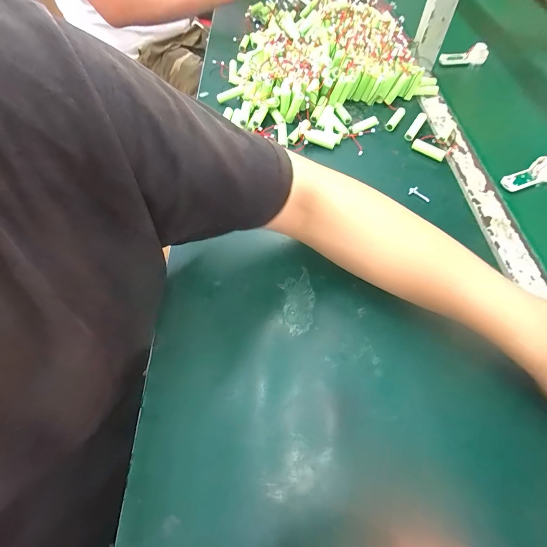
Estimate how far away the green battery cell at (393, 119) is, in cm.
51.3
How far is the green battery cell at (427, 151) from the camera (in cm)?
47.1
